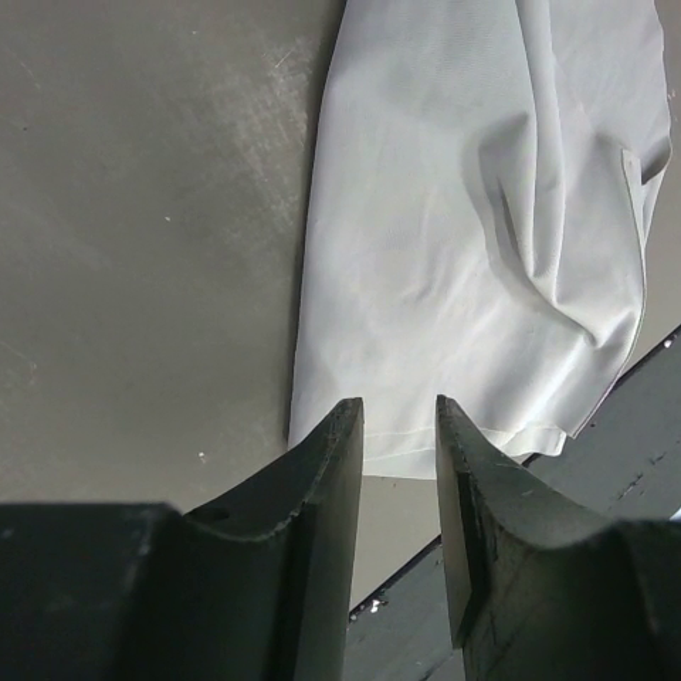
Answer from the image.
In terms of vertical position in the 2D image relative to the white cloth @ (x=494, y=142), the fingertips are further down.
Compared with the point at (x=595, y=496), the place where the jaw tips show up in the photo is higher.
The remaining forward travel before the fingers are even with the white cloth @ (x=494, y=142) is 4 inches.
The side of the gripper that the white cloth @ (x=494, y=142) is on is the right.
